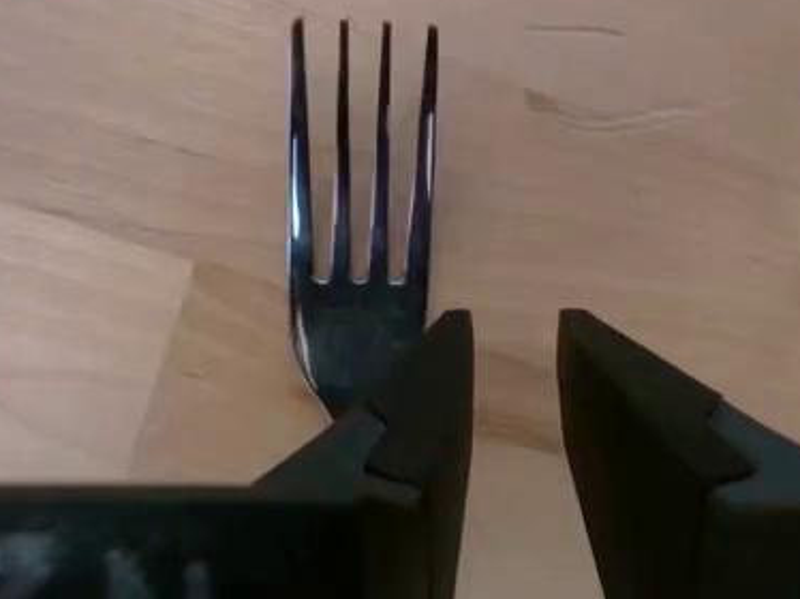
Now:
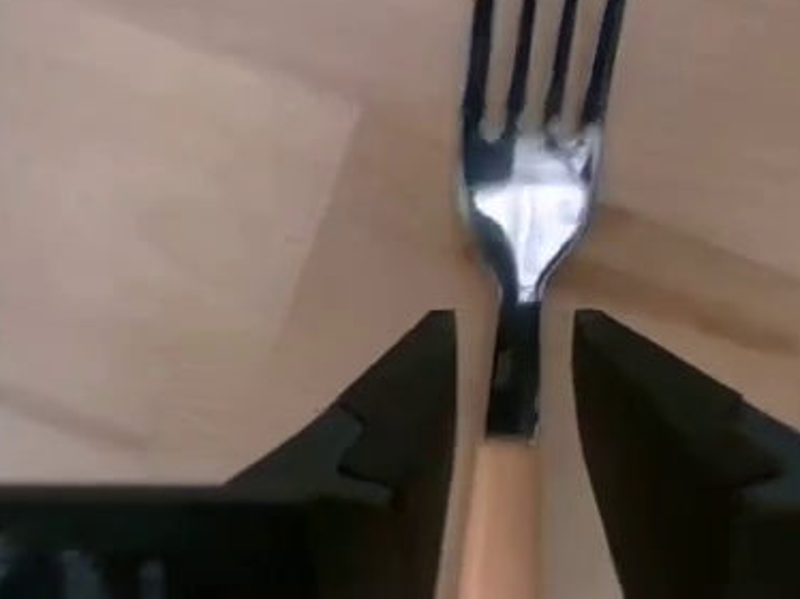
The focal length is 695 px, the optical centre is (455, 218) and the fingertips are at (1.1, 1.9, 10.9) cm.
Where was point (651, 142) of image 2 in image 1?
[475, 274]
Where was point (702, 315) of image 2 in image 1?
[533, 431]
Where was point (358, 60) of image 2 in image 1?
[186, 219]
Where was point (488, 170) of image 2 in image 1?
[321, 311]
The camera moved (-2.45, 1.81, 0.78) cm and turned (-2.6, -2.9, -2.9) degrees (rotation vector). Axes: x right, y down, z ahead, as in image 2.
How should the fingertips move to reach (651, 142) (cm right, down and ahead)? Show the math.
Same point in image 1: (475, 274)
Lens distortion: small
Without the rotation = (475, 274) rotated by (2.6, 2.9, 2.9) degrees = (508, 244)
Disparity in x = 508 − 651 = -143 px
Pixels from centre = 508 − 455 = 53 px
Depth = (focal length × move right − pixels from centre × move ahead) ÷ disparity = (695 × (-2.45) − 53 × 0.78) ÷ (-143) = (-1702.75 − 41.34) ÷ (-143) = -1744.09 ÷ (-143) = 12.2 cm
Right of the camera = (x − centre x) × depth ÷ focal length = (651 − 455) × 12.2 ÷ 695 = 3.4 cm
Down from the camera = (y − centre y) × depth ÷ focal length = (142 − 218) × 12.2 ÷ 695 = -1.3 cm
Offset = (right, down, depth) − fingertips = (3.4, -1.3, 12.2) − (1.1, 1.9, 10.9) = (2.3, -3.2, 1.3) cm
Is that point where the fingertips would close? no
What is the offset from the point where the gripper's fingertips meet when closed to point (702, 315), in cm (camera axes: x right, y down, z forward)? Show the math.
Same point in image 1: (533, 431)
Lens distortion: small
Without the rotation = (533, 431) rotated by (2.6, 2.9, 2.9) degrees = (558, 403)
Disparity in x = 558 − 702 = -144 px
Pixels from centre = 558 − 455 = 103 px
Depth = (focal length × move right − pixels from centre × move ahead) ÷ disparity = (695 × (-2.45) − 103 × 0.78) ÷ (-144) = (-1702.75 − 80.34) ÷ (-144) = -1783.09 ÷ (-144) = 12.4 cm
Right of the camera = (x − centre x) × depth ÷ focal length = (702 − 455) × 12.4 ÷ 695 = 4.4 cm
Down from the camera = (y − centre y) × depth ÷ focal length = (315 − 218) × 12.4 ÷ 695 = 1.7 cm
Offset = (right, down, depth) − fingertips = (4.4, 1.7, 12.4) − (1.1, 1.9, 10.9) = (3.3, -0.2, 1.5) cm
Is that point where the fingertips would close? maybe
